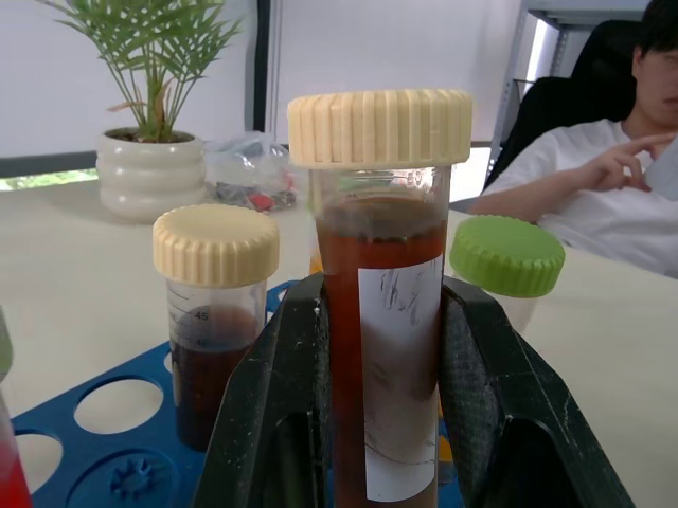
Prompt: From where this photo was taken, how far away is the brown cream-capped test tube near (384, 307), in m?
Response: 0.076 m.

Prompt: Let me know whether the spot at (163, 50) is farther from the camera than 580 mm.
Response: Nope.

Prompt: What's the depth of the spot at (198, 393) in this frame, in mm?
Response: 127 mm.

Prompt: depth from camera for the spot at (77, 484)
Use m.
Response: 0.126 m.

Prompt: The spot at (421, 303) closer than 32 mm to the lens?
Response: Nope.

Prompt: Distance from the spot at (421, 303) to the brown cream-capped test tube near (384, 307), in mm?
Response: 7 mm.

